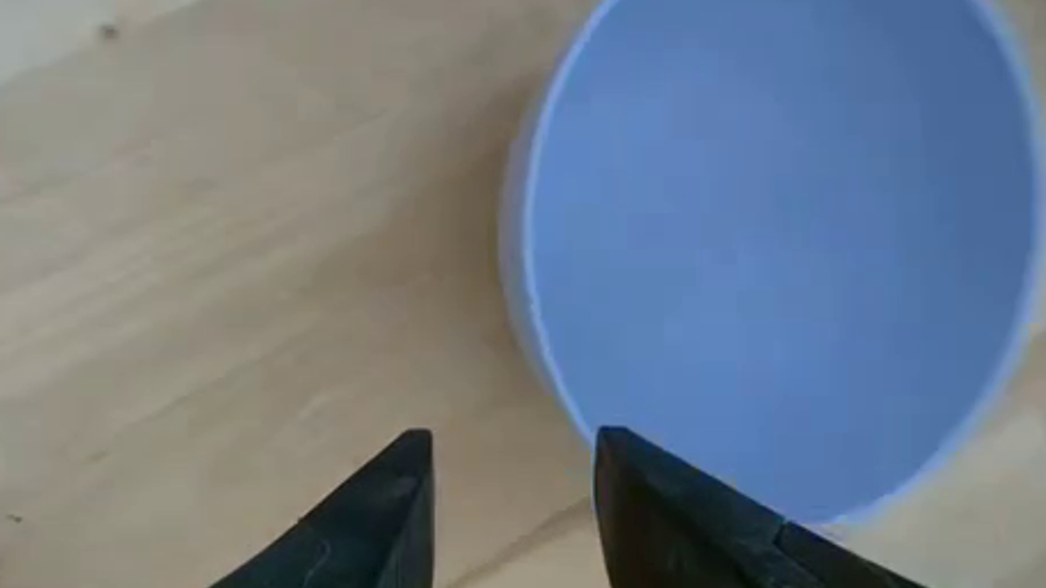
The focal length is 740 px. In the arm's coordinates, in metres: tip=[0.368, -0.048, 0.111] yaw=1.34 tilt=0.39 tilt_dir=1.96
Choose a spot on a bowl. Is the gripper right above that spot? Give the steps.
Bowl: at (772, 218)
Going straight down, the gripper lands at: (359, 355)
Gap right in the picture: about 0.125 m
Gap up in the picture: about 0.040 m
Picture right, in the arm's axes = (cos(yaw), sin(yaw)) = (cos(1.34), sin(1.34)) = (0.229, 0.973)
Picture up, in the arm's axes = (-sin(yaw), cos(yaw)) = (-0.973, 0.229)
Move = gap right * picture right + gap up * picture up = 0.125 * (0.229, 0.973) + 0.040 * (-0.973, 0.229) = (-0.010, 0.131) m
Target = tip + move = (0.368, -0.048) + (-0.010, 0.131) = (0.358, 0.083) m
Distance to move = sqrt((-0.010)^2 + 0.131^2) = 0.131 m
Lined up (within 0.02 m)? 0.131 >= 0.02, so no
